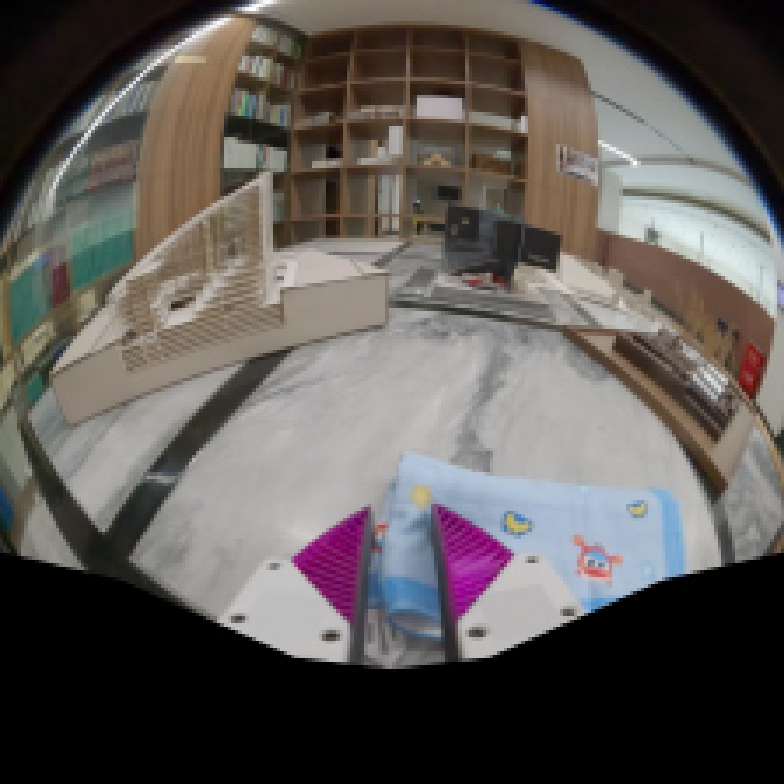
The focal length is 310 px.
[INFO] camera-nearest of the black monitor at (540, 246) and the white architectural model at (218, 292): the white architectural model
